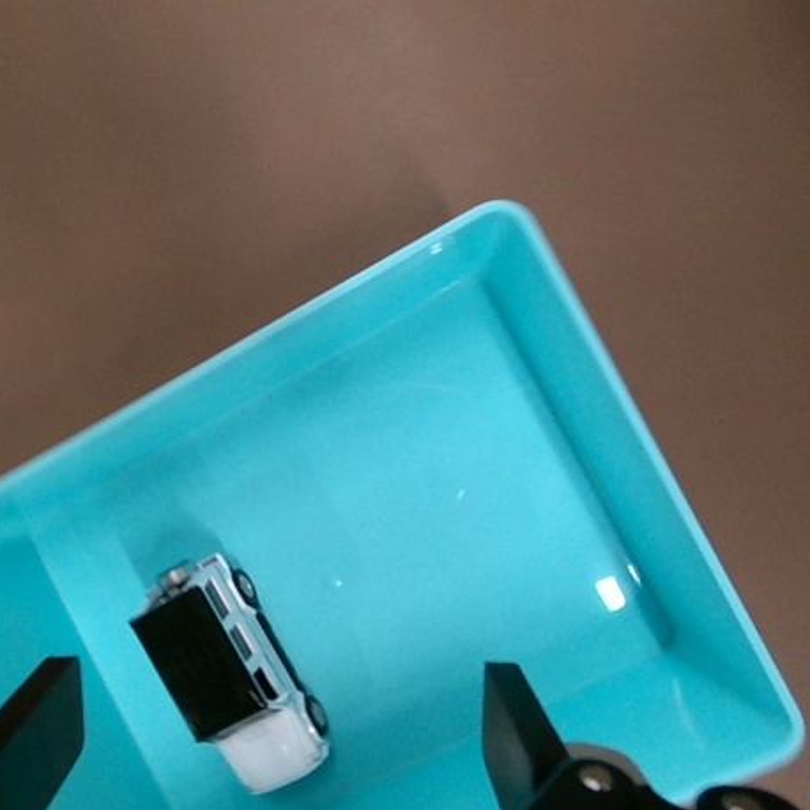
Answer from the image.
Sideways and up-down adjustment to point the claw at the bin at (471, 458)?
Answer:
Right by 7.9 cm, then up by 2.5 cm.
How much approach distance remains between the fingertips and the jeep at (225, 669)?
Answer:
13.6 cm.
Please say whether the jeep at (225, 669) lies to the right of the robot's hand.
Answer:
No.
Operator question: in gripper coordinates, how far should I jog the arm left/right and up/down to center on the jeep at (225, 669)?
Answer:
Left by 3.6 cm, then down by 6.5 cm.
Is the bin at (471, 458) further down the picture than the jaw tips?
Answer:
No.
